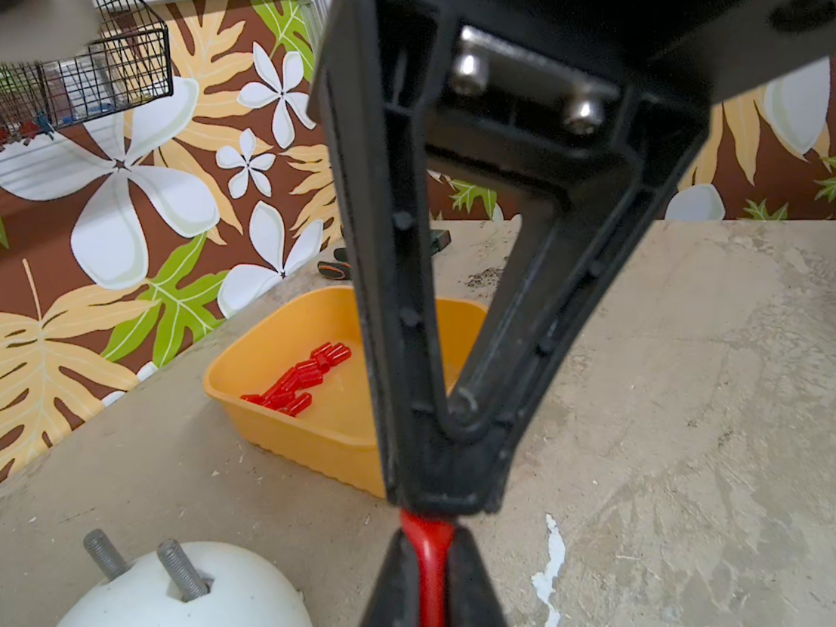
I need the approach-axis distance from the fingertips to the orange tray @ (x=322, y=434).
A: 29.8 centimeters
B: 19.0 centimeters
B
which way to nudge the arm for the orange tray, left or right
A: left
B: right
A
